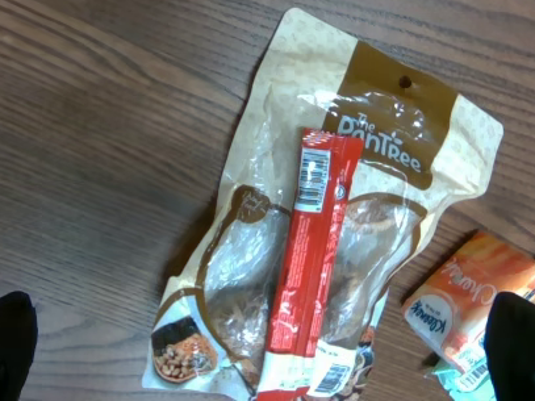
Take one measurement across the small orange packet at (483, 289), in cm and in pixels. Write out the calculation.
Actual size ≈ 7.6 cm
Edges: (428, 344), (522, 252)
Size in the image = √((522 − 428)² + (344 − 252)²) = 132 px
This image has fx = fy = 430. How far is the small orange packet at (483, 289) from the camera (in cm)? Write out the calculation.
Depth = focal length × actual size ÷ size in the image = 430 × 7.6 ÷ 132 = 24.8 cm
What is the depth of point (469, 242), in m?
0.274
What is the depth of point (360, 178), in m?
0.231
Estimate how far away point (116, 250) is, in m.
0.252
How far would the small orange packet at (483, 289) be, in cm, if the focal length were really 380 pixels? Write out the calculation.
Depth = focal length × actual size ÷ size in the image = 380 × 7.6 ÷ 132 = 21.9 cm
